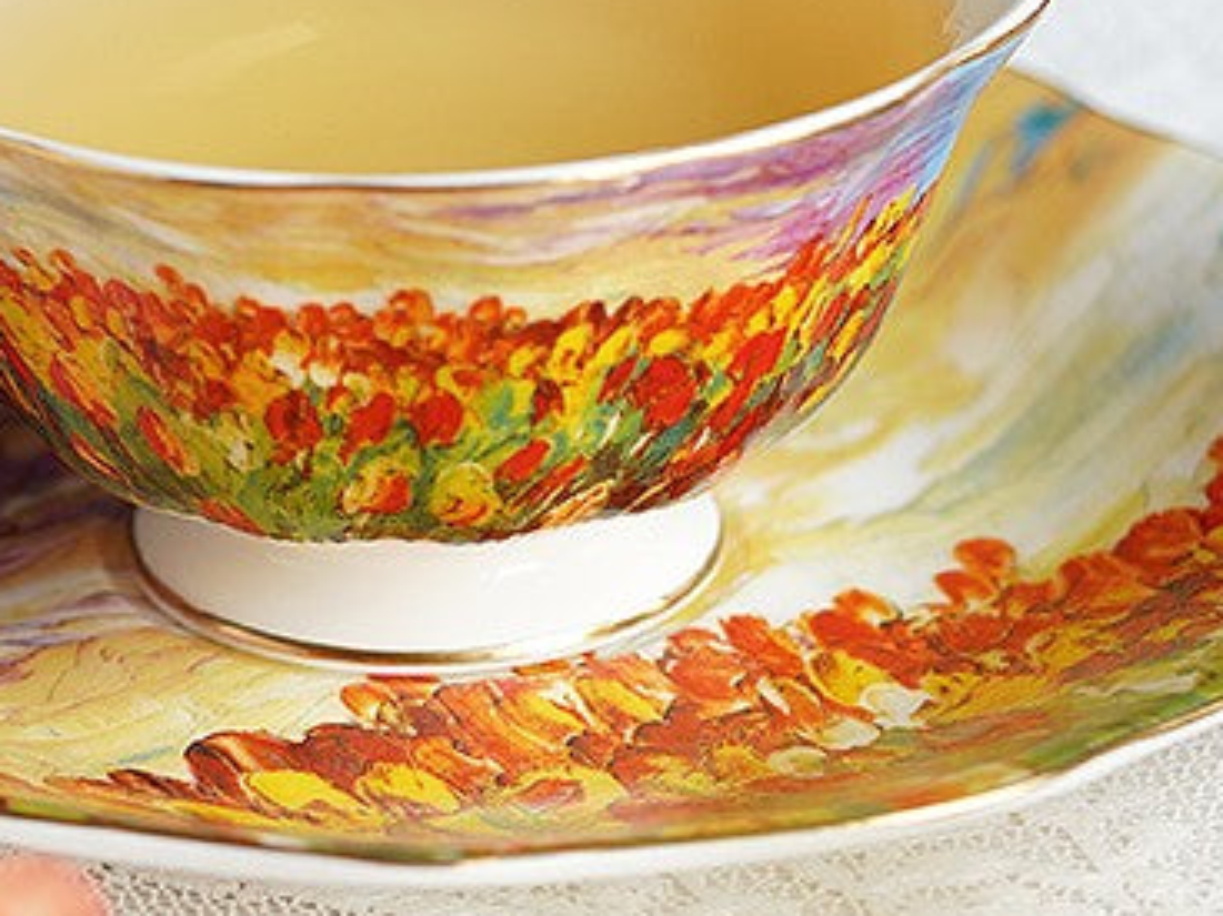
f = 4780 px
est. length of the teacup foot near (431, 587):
1.7 in
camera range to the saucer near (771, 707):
14.0 in
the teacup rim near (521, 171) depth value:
13.1 in
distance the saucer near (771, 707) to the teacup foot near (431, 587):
1.1 in
